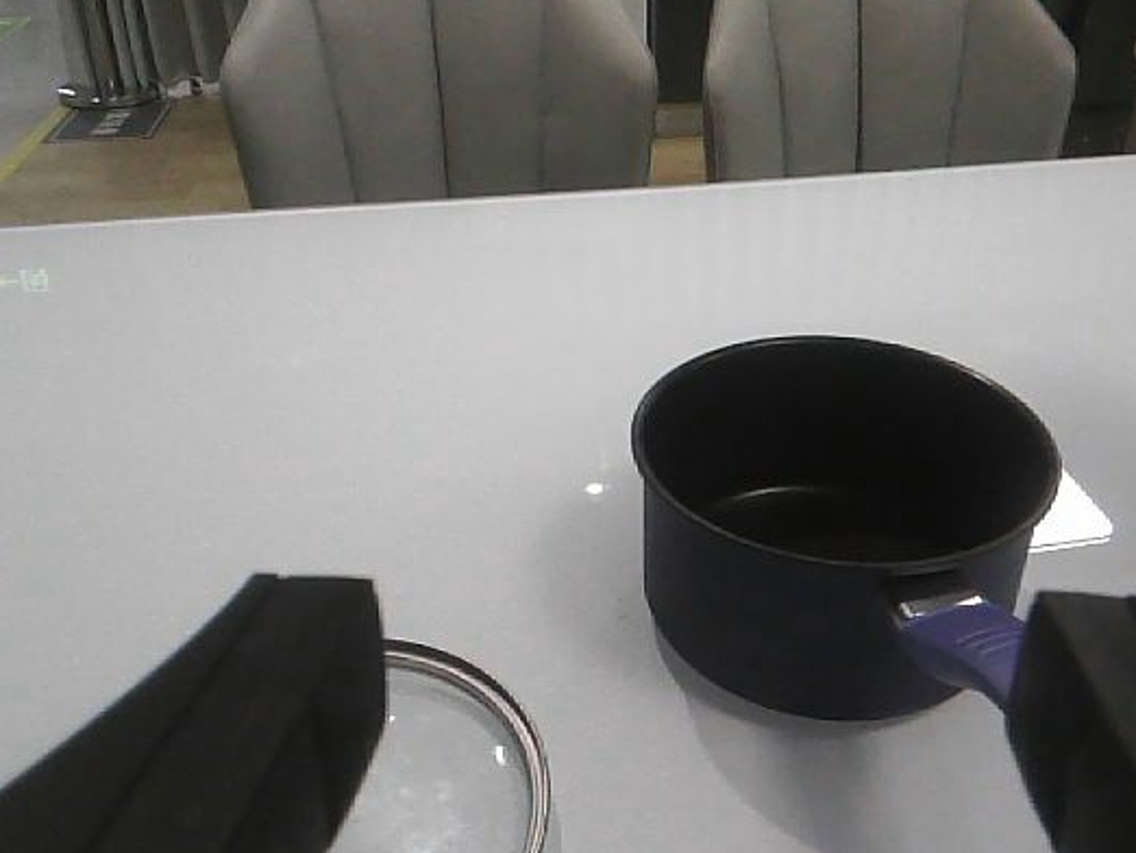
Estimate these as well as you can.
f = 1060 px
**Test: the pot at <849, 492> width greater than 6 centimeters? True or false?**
True.

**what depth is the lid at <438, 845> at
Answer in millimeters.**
I'd estimate 366 millimeters.

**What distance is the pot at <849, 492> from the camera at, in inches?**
It's roughly 20.4 inches from the lens.

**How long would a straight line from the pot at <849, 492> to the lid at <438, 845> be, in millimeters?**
About 248 millimeters.

